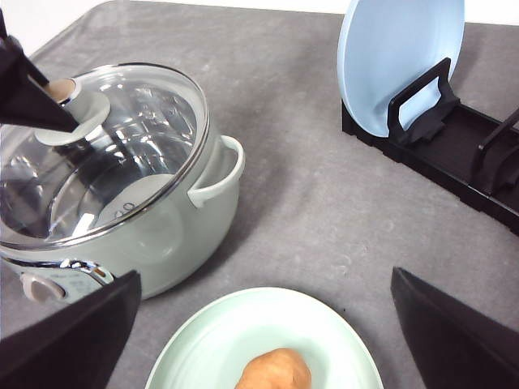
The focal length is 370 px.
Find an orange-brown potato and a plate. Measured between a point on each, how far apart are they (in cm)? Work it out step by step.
Orange-brown potato: pixel (280, 369), depth: about 27.8 cm
Plate: pixel (249, 323), depth: about 35.4 cm
Gap in the image plane: about 2.8 cm
Depth gap = 35.4 - 27.8 = 7.6 cm
Distance = sqrt(gap in the image plane^2 + depth gap^2) = sqrt(2.8^2 + 7.6^2) = 8.1 cm
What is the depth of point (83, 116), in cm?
32.0
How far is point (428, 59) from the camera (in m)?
0.460
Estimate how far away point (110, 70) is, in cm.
41.7
